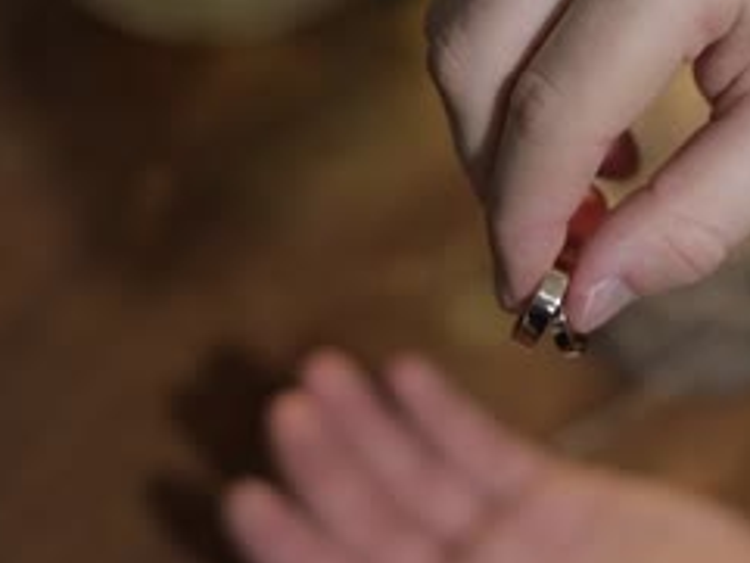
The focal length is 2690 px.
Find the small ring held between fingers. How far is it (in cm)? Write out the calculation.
Position in the image: (549, 315)
Edges: (546, 275), (567, 356)
Apparent span = sqrt((567 - 546)**2 + (356 - 275)**2) = 84 px
Actual span ~ 2.0 cm
Depth = focal length * actual span / apparent span = 2690 * 2.0 / 84 = 64.0 cm
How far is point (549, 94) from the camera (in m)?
0.60
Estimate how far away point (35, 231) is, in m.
0.85
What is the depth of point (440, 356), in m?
0.87
